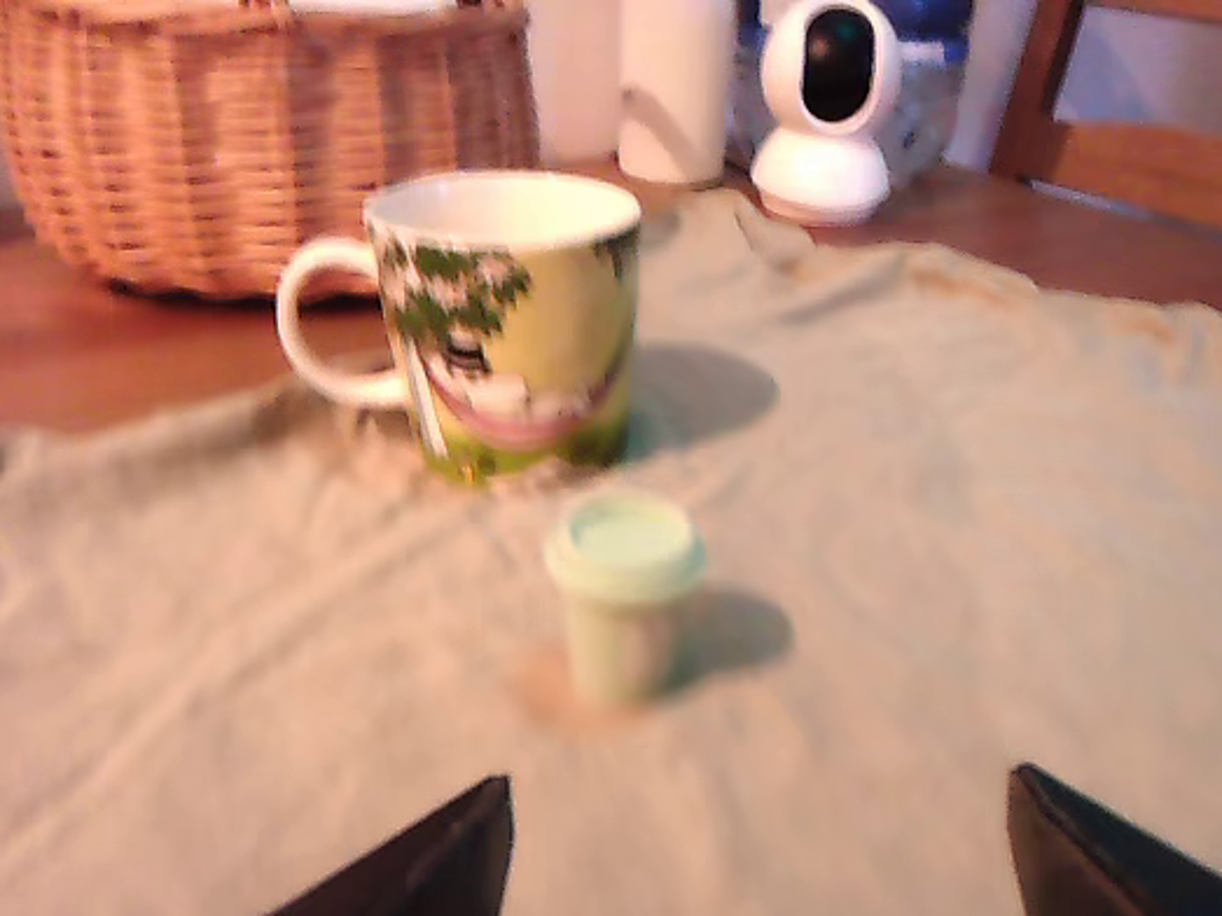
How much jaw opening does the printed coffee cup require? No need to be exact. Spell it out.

eleven centimetres

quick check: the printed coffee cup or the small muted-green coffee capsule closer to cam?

the small muted-green coffee capsule

